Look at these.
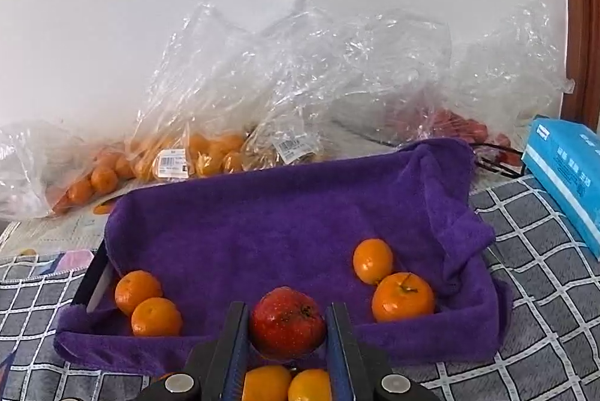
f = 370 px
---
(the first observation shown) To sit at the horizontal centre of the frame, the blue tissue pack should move left.
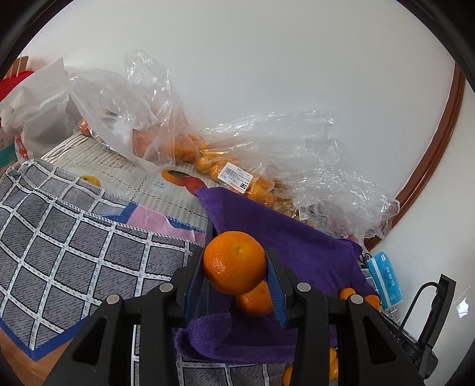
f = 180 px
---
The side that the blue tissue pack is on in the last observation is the right.
